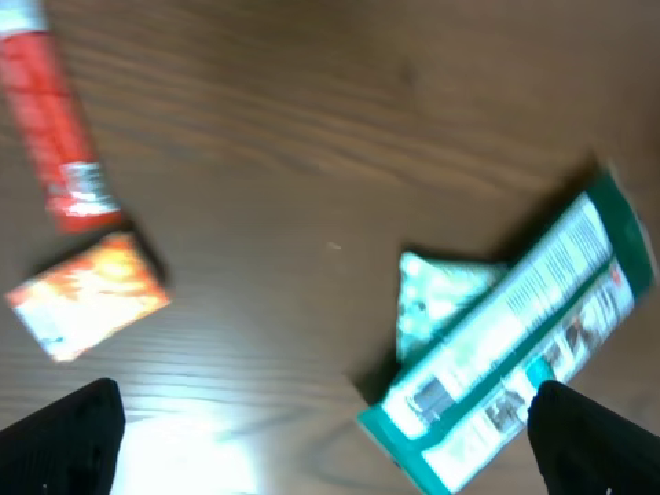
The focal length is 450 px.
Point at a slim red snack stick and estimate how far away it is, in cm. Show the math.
Pixel: (8, 19)
Edges: (18, 121), (71, 99)
Size in pixels = sqrt((71 - 18)**2 + (121 - 99)**2) = 57 px
Actual size ~ 3.5 cm
Distance from the camera = focal length * actual size / size in pixels = 450 * 3.5 / 57 = 27.6 cm
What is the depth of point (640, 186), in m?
0.420
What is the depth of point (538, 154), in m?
0.385
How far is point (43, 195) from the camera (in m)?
0.284
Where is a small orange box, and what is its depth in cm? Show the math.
Pixel: (96, 290)
Edges: (32, 331), (145, 264)
Size in pixels = sqrt((145 - 32)**2 + (331 - 264)**2) = 131 px
Actual size ~ 7.5 cm
Distance from the camera = focal length * actual size / size in pixels = 450 * 7.5 / 131 = 25.8 cm
